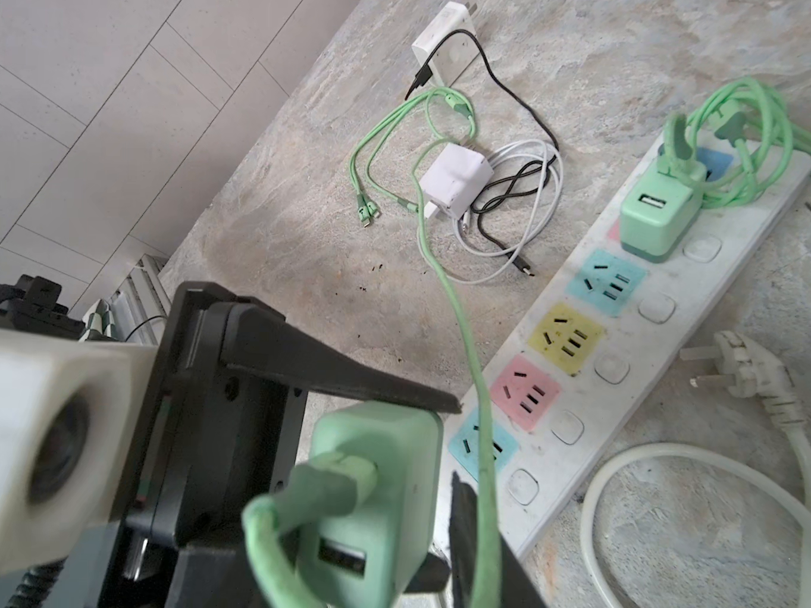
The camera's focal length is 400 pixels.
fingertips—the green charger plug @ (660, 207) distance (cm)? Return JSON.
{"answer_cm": 21.3}
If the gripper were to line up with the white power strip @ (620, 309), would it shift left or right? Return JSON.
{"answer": "right"}
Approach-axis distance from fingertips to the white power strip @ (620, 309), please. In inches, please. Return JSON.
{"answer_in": 5.8}
